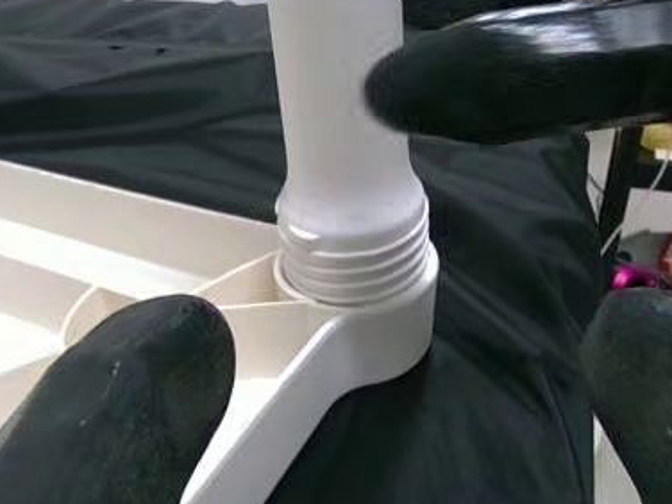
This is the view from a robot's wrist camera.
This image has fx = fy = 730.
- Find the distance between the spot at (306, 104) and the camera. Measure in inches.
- 7.9 in.
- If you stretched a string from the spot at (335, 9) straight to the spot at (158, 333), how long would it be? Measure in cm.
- 12.4 cm.
